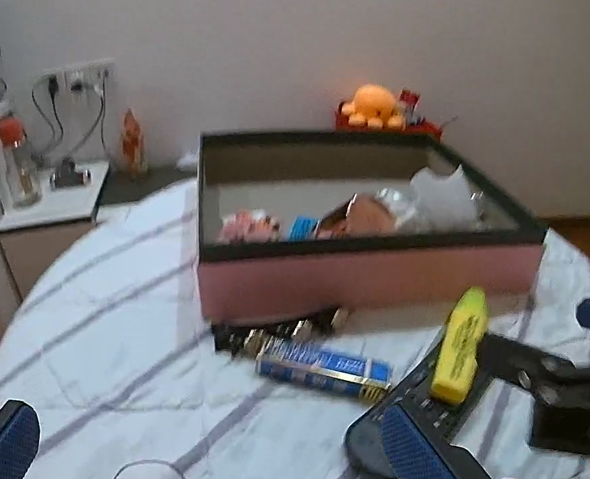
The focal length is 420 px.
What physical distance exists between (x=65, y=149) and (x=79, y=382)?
1264 mm

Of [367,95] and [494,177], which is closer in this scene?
[367,95]

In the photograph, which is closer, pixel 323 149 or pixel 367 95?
pixel 323 149

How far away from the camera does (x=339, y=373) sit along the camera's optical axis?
22.5 cm

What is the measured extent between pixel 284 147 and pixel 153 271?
8.66 inches

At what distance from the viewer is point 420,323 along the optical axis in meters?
0.283

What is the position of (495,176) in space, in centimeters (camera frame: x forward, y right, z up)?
(177.8, 95.3, 30.8)

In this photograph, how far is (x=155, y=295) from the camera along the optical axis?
29.1 centimetres

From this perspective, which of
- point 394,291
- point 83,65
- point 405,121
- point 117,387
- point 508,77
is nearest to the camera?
point 117,387

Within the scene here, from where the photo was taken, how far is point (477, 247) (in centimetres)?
28.9

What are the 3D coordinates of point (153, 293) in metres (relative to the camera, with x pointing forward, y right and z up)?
(0.292, -0.104, -0.040)

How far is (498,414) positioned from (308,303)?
149 mm

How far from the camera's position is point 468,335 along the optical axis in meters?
0.241

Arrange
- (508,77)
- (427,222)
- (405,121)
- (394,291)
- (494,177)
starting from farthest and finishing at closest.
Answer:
(494,177)
(508,77)
(405,121)
(427,222)
(394,291)

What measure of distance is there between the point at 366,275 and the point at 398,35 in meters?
1.365

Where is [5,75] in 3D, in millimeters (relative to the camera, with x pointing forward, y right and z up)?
(1045, -906, 580)

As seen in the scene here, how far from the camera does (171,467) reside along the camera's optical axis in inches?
6.86

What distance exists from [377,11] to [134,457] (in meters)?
1.495

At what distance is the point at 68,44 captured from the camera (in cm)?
107.3

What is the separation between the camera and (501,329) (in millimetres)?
281

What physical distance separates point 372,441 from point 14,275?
1.182 meters

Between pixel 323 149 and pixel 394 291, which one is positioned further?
pixel 323 149

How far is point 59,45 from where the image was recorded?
1.064 m
